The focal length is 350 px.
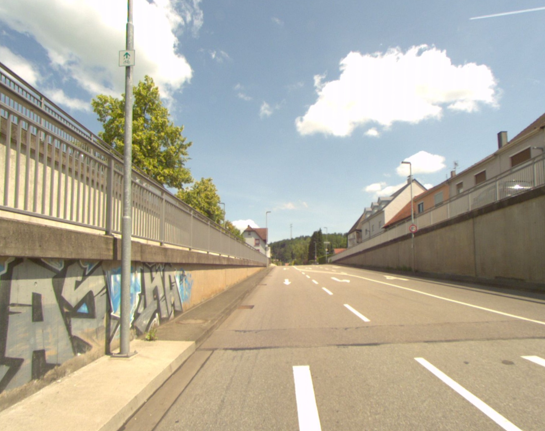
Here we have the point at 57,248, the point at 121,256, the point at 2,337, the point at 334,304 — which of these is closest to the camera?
the point at 2,337

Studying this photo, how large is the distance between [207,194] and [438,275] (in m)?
23.2

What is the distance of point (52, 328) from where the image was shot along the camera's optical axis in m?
3.92

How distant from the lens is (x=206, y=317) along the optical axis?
9107 millimetres

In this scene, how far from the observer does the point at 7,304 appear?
333cm

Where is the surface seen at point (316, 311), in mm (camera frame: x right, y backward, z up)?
(1376, -10412, -2968)

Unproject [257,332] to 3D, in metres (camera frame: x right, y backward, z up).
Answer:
(-0.33, -7.65, -2.68)

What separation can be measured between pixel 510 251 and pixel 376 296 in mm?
6770

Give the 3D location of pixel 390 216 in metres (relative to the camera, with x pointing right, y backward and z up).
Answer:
(19.00, -55.79, -0.35)

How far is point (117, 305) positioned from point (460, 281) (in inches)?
662

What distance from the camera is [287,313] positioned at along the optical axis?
396 inches

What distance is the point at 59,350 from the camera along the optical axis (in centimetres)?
399

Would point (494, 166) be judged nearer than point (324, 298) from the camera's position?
No

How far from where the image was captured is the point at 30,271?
351 centimetres

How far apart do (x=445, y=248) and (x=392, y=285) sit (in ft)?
19.8

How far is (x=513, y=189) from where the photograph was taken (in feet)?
49.7

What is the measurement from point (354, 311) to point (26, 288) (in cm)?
838

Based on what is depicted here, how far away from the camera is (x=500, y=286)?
13857 mm

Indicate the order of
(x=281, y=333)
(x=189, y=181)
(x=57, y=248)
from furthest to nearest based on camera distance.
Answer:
(x=189, y=181) > (x=281, y=333) > (x=57, y=248)

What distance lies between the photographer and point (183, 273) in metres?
9.07

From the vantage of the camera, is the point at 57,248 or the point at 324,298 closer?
the point at 57,248

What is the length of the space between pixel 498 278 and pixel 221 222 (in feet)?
159

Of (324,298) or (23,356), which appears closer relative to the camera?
(23,356)
